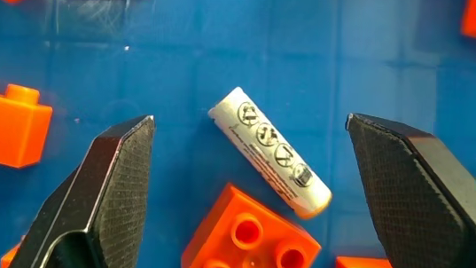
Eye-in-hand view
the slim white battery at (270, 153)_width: 1.5 centimetres.
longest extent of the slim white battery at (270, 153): 5.2 centimetres.
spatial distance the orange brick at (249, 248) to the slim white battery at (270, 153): 3.2 centimetres.
